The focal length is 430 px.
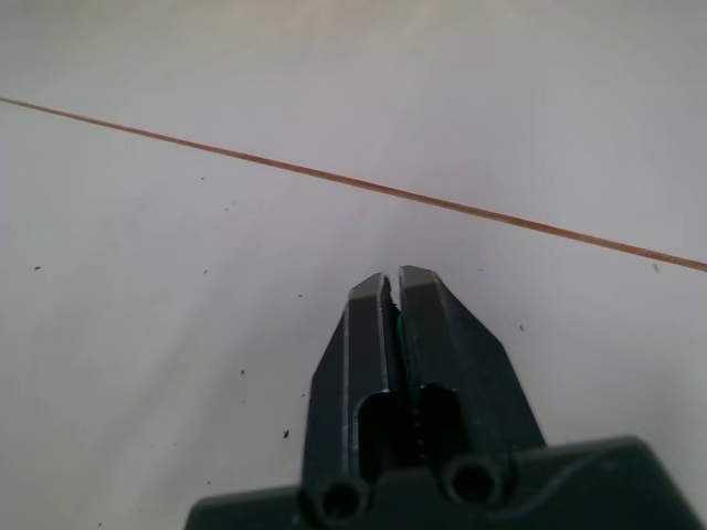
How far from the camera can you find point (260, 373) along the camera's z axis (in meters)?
0.112

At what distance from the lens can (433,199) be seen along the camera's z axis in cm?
14.5

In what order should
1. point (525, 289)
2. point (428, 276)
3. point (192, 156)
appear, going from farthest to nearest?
point (192, 156) → point (525, 289) → point (428, 276)

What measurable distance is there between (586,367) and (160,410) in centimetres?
10.9

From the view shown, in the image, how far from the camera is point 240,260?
0.452 ft

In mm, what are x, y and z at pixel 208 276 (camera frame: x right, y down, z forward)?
(-46, 5, 135)

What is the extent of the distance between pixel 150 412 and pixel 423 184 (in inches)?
4.24

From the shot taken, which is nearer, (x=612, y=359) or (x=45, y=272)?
(x=612, y=359)

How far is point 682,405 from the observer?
0.102m

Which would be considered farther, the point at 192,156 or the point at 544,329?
the point at 192,156

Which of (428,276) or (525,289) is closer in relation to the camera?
(428,276)

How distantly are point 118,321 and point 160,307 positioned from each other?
0.57 inches

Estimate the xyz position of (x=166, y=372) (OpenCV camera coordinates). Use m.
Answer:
(-0.051, 0.030, 0.116)

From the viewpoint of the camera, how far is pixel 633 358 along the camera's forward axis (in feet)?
0.358

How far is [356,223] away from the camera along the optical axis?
142 mm

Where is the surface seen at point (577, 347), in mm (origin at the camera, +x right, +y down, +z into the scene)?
(57, 22, 111)

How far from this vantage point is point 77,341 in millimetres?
132

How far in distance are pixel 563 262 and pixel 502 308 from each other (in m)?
0.027

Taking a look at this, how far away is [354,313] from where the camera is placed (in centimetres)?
8.2

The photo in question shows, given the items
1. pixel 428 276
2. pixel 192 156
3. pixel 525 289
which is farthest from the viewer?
pixel 192 156

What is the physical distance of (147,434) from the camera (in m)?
0.112
